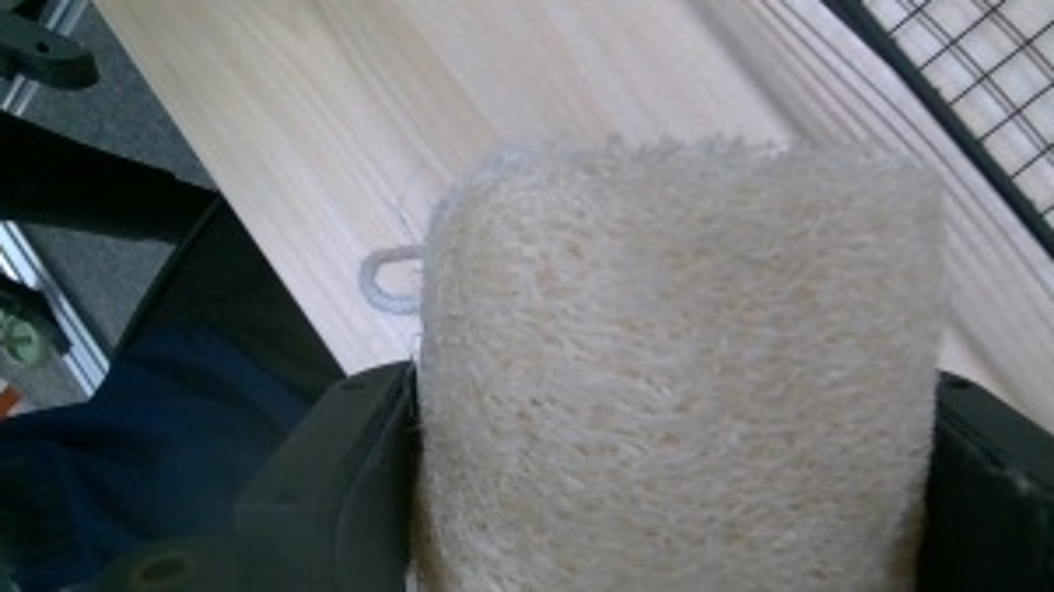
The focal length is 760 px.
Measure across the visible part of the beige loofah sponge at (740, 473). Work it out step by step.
Real size ≈ 5.3 cm
Endpoints: (426, 453), (922, 486)
Apparent size = √((922 - 426)² + (486 - 453)²) = 497 px
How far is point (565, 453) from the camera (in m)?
0.074
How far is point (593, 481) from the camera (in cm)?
7.3
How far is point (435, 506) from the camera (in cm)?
8.3
